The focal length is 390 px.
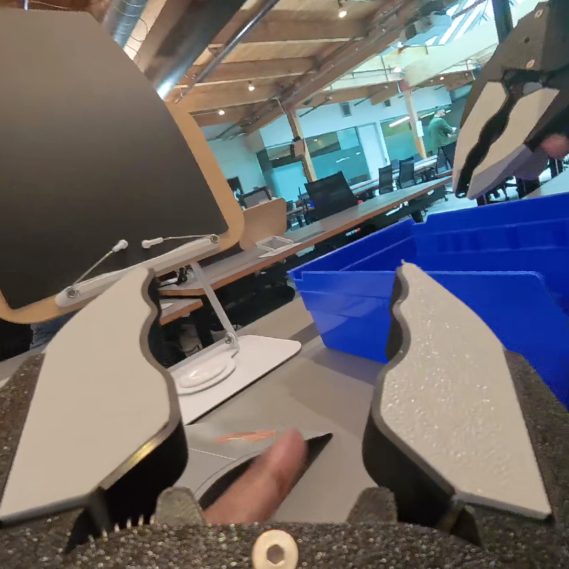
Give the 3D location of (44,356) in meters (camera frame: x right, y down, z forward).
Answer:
(-0.054, 0.017, 0.085)

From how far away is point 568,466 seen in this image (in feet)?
0.210

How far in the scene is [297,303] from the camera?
27.58 inches

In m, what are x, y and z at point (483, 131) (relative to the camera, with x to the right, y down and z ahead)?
(0.167, -0.127, 0.332)

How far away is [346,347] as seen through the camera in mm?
423

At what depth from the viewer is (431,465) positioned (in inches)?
2.51

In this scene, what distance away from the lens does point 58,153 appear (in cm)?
47.3

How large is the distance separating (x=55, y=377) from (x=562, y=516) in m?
0.094

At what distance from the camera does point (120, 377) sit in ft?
0.264

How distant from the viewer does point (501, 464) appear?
64 mm

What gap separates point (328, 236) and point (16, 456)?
88.07 inches

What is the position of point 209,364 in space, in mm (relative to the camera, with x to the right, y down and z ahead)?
(-100, 108, 505)

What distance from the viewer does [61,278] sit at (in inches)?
17.01

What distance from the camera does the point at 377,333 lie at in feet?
1.165
